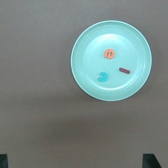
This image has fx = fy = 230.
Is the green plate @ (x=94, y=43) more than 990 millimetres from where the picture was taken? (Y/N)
N
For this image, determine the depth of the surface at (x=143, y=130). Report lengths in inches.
~23.9 inches
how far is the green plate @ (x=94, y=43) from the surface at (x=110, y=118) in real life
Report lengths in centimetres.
~19.9 centimetres
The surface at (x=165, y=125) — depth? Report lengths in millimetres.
~606 millimetres
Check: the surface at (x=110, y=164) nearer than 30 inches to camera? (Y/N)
Y
